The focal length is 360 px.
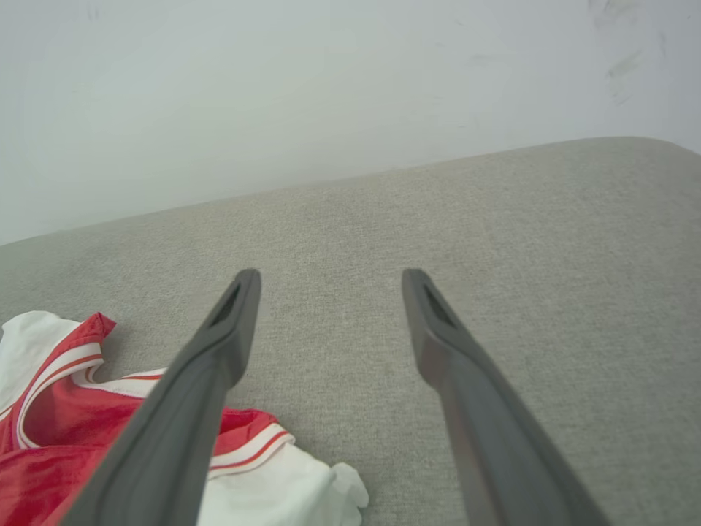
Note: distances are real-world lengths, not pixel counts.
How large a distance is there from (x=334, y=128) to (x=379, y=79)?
103mm

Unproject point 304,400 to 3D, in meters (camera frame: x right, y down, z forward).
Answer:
(-0.029, 0.085, 0.221)

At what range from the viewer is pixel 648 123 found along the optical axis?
0.571 m

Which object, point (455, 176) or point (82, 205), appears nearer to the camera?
point (455, 176)

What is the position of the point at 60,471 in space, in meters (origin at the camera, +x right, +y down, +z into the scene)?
(-0.172, 0.125, 0.195)

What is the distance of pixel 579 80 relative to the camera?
1.755 ft

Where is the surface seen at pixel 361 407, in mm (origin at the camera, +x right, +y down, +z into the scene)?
(6, 85, 213)

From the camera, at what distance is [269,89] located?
0.549 meters

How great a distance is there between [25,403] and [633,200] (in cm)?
48.5

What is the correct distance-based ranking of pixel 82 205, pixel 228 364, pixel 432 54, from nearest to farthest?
pixel 228 364 → pixel 432 54 → pixel 82 205

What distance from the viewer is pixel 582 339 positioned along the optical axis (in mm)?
224

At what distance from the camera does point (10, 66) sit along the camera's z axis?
1.720 ft

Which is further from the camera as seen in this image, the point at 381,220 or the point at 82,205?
the point at 82,205

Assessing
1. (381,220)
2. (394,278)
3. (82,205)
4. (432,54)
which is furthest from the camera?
(82,205)

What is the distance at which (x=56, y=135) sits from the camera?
60.1cm

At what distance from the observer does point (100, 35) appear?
0.500 m

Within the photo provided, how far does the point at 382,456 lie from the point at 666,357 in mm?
173

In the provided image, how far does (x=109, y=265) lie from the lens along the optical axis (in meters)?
0.380

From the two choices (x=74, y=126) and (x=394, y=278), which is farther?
(x=74, y=126)

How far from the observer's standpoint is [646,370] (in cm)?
20.5

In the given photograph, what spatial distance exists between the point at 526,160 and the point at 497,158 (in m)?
0.031

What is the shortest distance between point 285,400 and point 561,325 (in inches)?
7.17

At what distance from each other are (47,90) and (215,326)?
74.1 centimetres
